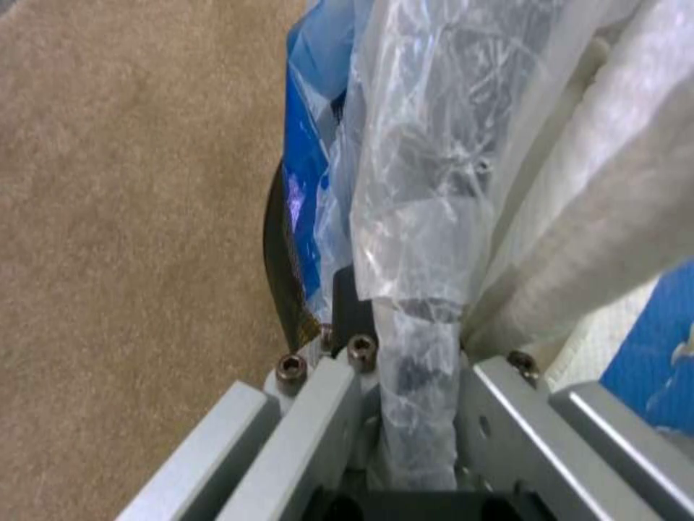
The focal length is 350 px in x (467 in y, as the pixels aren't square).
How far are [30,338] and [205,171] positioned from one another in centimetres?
20.1

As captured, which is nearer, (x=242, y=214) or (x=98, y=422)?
(x=98, y=422)

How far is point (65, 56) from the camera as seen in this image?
1.292ft

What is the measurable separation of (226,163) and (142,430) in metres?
0.233

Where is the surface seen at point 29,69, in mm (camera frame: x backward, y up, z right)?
(-375, 157, -340)

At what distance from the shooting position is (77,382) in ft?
1.003

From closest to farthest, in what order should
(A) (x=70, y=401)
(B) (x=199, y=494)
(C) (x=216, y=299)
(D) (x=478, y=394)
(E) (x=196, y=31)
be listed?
(B) (x=199, y=494), (D) (x=478, y=394), (A) (x=70, y=401), (C) (x=216, y=299), (E) (x=196, y=31)

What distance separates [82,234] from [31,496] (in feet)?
0.568

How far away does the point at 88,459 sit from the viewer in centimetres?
29.3

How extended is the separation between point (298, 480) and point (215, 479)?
0.016 metres

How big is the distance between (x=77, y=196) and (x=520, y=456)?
422mm

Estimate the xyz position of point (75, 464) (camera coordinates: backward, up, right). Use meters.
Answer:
(-0.289, -0.124, -0.223)

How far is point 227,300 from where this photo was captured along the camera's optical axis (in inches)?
14.75

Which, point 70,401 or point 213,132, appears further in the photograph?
point 213,132

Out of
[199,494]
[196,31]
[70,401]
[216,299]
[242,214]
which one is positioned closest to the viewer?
[199,494]

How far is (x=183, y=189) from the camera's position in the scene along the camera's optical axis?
394 millimetres

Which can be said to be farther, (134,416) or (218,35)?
(218,35)

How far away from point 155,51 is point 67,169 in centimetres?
15.8

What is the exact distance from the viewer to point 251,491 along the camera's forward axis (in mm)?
61

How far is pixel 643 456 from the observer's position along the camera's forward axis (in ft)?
0.217

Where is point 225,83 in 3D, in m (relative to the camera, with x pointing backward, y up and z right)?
(-0.461, 0.178, -0.158)

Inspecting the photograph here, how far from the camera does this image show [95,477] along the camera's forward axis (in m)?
0.291

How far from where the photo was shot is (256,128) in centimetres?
45.5
